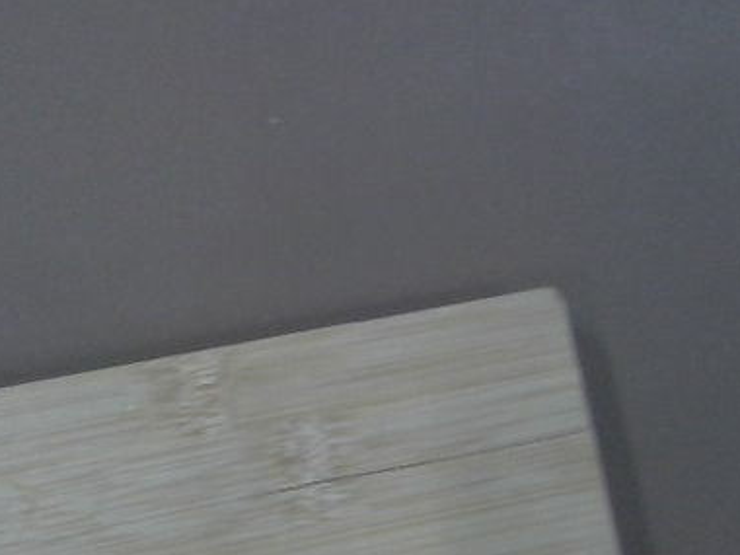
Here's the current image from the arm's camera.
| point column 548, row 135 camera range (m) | 0.237 |
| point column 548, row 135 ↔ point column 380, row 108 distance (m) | 0.044 |
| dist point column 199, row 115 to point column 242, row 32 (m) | 0.026 |
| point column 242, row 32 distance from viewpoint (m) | 0.240 |
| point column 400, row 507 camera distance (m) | 0.194 |
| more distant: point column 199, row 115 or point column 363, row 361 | point column 199, row 115 |
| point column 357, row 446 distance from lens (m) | 0.197 |
